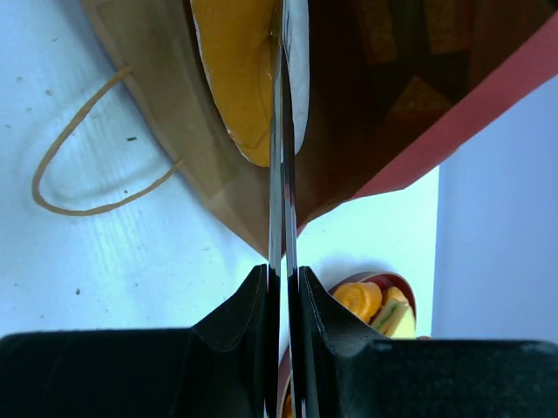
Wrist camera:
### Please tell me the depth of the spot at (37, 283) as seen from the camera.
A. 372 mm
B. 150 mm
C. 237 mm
C.

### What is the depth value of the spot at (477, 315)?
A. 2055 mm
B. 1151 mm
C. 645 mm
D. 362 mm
C.

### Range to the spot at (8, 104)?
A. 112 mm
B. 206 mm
B.

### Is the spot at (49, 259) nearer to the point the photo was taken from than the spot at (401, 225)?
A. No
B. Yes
B.

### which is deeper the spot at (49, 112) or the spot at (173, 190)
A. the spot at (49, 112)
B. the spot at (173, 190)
B.

